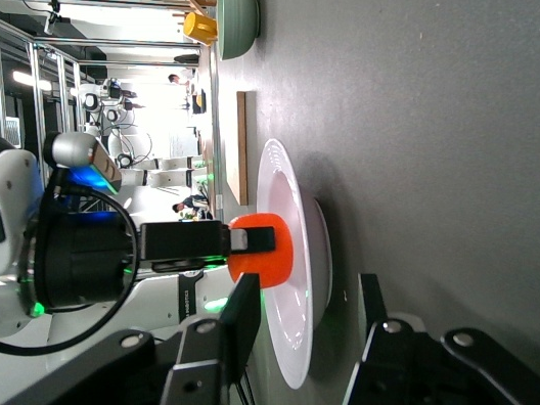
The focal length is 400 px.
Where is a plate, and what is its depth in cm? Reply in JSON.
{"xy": [296, 305], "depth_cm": 38.5}
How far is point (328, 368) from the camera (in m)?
0.342
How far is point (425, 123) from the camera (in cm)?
19.2
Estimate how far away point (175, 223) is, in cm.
30.5
